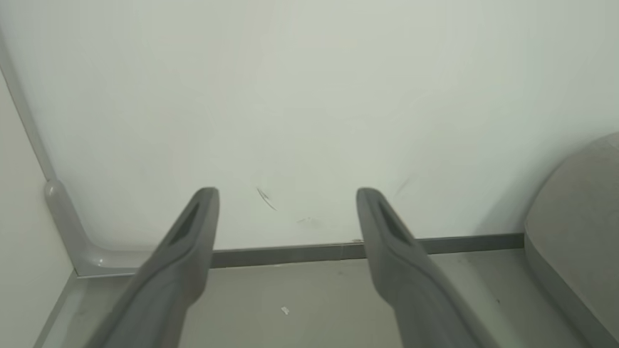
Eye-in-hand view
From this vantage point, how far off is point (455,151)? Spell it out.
six hundred thirty-nine millimetres
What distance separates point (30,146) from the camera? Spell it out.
four hundred ninety millimetres
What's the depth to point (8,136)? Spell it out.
four hundred forty-seven millimetres
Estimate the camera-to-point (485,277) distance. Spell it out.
seven hundred forty-five millimetres
